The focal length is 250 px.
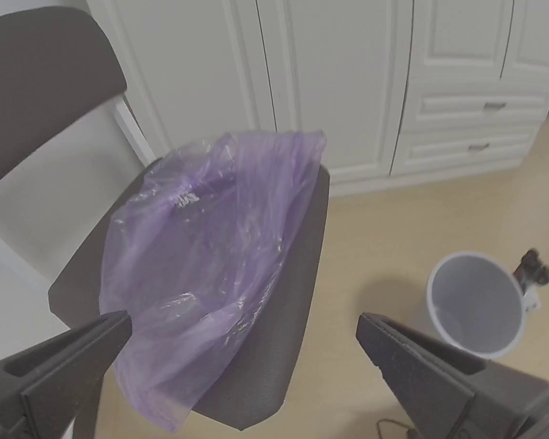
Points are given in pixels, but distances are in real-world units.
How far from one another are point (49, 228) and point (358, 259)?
0.897 m

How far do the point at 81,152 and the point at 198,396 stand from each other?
74.9 cm

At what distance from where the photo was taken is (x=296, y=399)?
53.7 centimetres

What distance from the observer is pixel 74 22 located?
0.814 ft

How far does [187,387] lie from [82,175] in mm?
710

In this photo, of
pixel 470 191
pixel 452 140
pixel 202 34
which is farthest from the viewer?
pixel 470 191

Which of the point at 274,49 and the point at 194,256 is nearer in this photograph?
the point at 194,256

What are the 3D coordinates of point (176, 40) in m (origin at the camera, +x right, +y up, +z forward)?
(-0.227, 0.427, 0.475)

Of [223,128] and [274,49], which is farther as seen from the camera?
[223,128]

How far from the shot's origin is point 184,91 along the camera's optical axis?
1.897ft

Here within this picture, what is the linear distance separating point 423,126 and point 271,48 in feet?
1.807

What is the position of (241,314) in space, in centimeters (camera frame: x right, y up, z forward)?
(-2.8, -8.4, 21.3)

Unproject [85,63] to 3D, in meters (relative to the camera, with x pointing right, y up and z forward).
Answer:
(-0.308, 0.255, 0.290)

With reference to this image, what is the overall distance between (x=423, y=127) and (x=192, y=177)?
76.6 centimetres

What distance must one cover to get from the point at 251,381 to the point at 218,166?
274 millimetres

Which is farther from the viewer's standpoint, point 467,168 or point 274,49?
point 467,168

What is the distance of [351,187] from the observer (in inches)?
36.49

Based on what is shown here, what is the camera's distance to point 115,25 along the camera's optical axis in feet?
1.356

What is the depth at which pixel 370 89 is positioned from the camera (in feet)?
2.068

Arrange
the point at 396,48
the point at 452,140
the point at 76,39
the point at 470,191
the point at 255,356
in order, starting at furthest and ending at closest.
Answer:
1. the point at 470,191
2. the point at 452,140
3. the point at 396,48
4. the point at 76,39
5. the point at 255,356

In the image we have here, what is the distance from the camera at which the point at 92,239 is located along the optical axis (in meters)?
0.352

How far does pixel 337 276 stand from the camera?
0.747 metres

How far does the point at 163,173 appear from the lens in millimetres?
326
